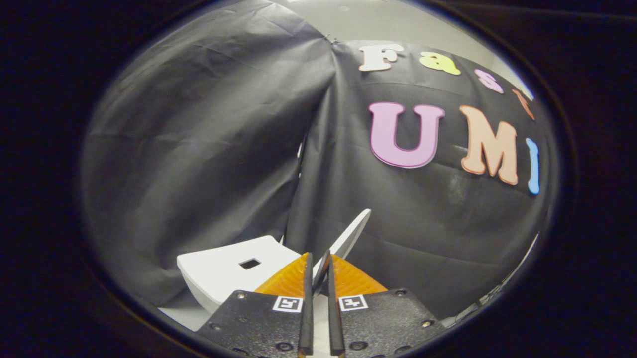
Give the 3D distance separating the point at (201, 176) and the point at (391, 229).
Answer: The distance is about 59.1 cm.
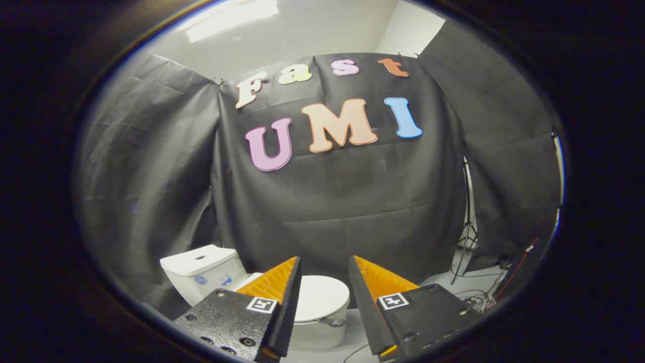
Give the 3D distance separating the point at (277, 250) and the point at (327, 158).
Answer: The distance is about 57.3 cm.
